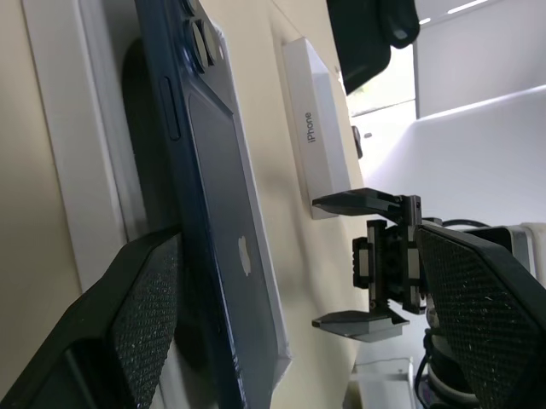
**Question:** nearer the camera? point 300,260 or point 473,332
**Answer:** point 473,332

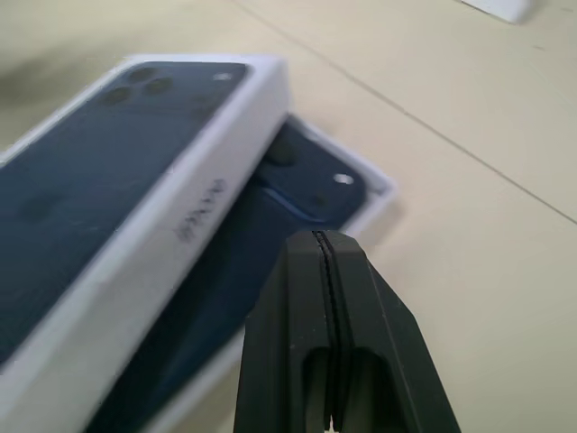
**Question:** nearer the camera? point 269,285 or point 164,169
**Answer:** point 269,285

